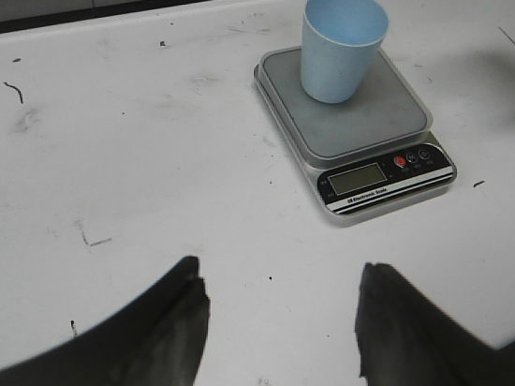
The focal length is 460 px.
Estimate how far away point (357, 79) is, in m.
0.427
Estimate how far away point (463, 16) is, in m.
0.631
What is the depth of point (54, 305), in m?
0.350
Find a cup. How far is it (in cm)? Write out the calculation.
Pixel: (345, 23)
Edges: (302, 29), (371, 61)
Apparent span = √((371 - 302)² + (61 - 29)²) = 76 px
True span ≈ 6.6 cm
Depth = focal length · true span / apparent span = 460 · 6.6 / 76 = 39.9 cm
